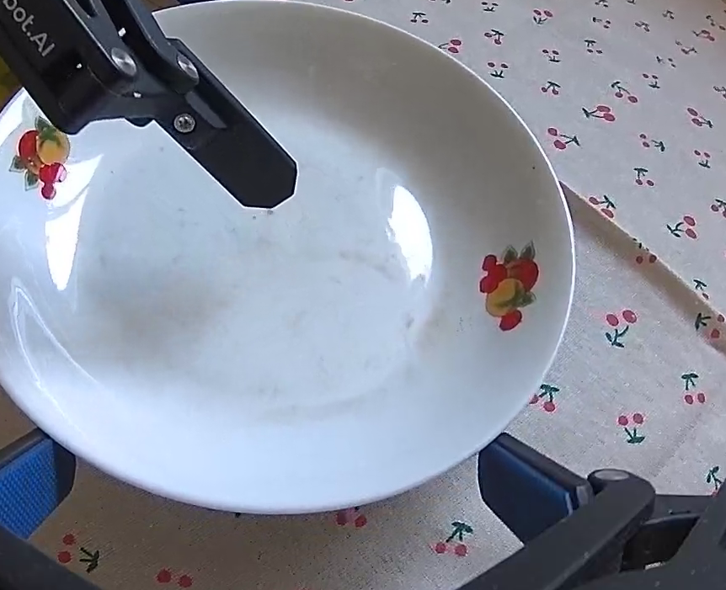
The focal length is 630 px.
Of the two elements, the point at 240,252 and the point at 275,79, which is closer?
the point at 240,252

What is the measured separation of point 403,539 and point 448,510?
1.6cm

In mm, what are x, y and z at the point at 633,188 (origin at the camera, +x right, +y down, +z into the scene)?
(126, -48, 267)

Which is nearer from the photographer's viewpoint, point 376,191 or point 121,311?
point 121,311

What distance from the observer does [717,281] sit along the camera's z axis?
0.24m

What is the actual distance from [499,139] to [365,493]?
0.378 ft

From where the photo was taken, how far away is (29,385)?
0.381ft

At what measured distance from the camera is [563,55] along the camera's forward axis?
1.052 ft

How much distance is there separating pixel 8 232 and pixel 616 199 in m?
0.24

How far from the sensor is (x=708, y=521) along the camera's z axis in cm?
7.4

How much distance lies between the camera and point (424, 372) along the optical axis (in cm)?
16.2

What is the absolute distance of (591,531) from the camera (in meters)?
0.08

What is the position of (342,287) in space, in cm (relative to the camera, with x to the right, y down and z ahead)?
(-0.6, -0.2, 17.7)

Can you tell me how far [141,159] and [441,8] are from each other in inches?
9.25

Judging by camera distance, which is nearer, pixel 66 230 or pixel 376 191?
pixel 66 230

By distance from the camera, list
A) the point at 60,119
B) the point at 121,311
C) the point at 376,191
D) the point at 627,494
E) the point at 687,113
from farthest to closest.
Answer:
the point at 687,113
the point at 376,191
the point at 121,311
the point at 60,119
the point at 627,494

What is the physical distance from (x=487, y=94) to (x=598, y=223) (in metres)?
0.09

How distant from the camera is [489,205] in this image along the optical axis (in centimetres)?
18.4

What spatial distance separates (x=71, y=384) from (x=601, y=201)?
0.735 ft

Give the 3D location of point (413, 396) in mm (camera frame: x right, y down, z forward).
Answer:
(13, 25, 156)

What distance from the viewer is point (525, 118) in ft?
0.94

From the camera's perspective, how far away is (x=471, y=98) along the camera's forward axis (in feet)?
0.63

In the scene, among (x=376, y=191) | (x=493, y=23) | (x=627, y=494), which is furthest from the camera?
(x=493, y=23)
